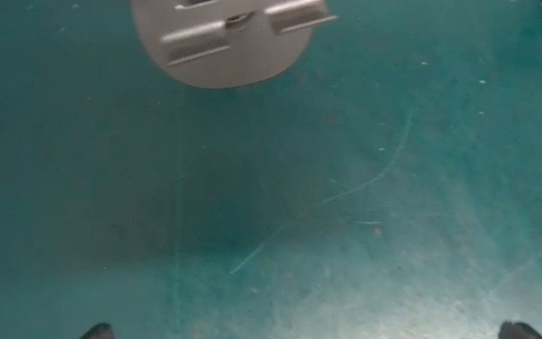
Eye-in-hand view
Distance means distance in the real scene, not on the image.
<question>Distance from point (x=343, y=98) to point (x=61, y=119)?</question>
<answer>About 12.3 centimeters</answer>
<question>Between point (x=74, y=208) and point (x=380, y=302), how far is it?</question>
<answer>About 13.6 centimeters</answer>
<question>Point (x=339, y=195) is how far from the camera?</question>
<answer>About 18.0 centimeters</answer>
